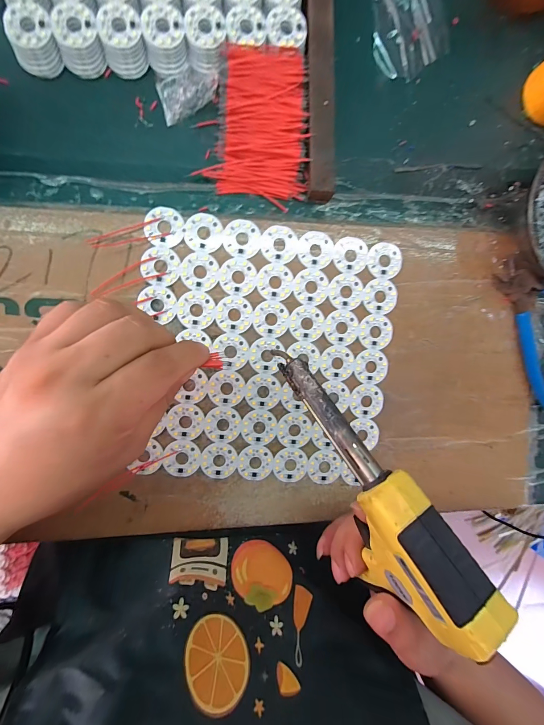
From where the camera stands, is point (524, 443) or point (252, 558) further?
point (524, 443)

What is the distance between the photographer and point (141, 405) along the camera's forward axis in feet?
0.497

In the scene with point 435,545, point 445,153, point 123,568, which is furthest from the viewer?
point 445,153

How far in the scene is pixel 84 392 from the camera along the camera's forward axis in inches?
5.43

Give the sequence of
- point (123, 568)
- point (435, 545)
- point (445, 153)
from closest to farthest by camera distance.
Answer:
1. point (435, 545)
2. point (123, 568)
3. point (445, 153)

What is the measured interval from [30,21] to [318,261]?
0.263 meters

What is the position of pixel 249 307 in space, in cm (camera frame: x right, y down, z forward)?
(-1.9, -4.5, 25.6)

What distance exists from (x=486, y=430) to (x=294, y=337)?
0.675 ft

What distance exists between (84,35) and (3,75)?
6.8cm

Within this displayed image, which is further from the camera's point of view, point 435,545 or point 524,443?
point 524,443

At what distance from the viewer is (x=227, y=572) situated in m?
0.230

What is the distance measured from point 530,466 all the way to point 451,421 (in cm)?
10.1

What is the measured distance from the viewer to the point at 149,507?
0.258 m

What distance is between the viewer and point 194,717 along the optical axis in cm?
16.5

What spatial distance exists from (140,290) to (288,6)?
24.4cm

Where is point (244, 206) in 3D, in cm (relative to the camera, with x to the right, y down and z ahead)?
(-2.3, -12.8, 25.5)

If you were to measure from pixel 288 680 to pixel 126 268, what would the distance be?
0.307 m

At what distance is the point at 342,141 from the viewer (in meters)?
0.260

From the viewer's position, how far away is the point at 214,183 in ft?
0.829

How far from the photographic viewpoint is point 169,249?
0.806 feet

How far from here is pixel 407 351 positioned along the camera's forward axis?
276mm

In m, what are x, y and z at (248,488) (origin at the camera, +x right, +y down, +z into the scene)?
(-0.021, 0.108, 0.267)
